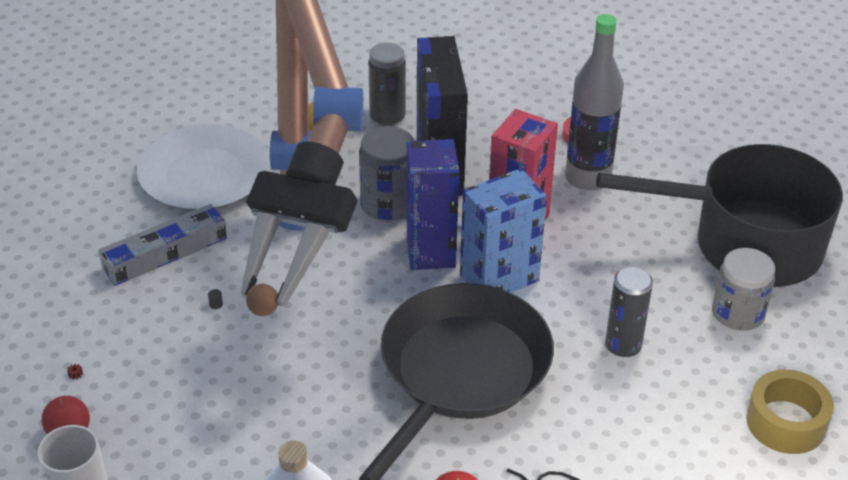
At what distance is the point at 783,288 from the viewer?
2.069 metres

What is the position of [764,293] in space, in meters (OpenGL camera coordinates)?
(0.478, -0.075, -1.953)

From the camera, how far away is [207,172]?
224.6 cm

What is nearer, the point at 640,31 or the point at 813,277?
the point at 813,277

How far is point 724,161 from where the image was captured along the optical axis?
2.129m

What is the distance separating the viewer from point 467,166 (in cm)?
227.0

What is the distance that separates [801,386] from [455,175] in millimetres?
556

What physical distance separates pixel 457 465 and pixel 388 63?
0.733 metres

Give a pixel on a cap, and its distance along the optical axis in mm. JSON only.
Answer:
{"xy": [215, 299], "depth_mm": 2013}

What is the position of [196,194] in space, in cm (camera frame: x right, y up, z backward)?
(-36.1, 7.2, -220.7)

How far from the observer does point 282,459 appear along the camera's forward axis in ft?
4.715

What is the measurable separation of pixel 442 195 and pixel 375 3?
29.17 inches

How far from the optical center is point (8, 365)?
1943mm

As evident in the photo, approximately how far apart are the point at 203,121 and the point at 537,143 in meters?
0.633

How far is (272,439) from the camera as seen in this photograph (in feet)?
6.074

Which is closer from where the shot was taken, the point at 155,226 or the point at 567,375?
the point at 567,375

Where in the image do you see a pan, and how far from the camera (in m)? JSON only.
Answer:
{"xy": [461, 357], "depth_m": 1.957}

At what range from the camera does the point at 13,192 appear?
2.212 m

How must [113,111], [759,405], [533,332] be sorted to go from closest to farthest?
[759,405] → [533,332] → [113,111]
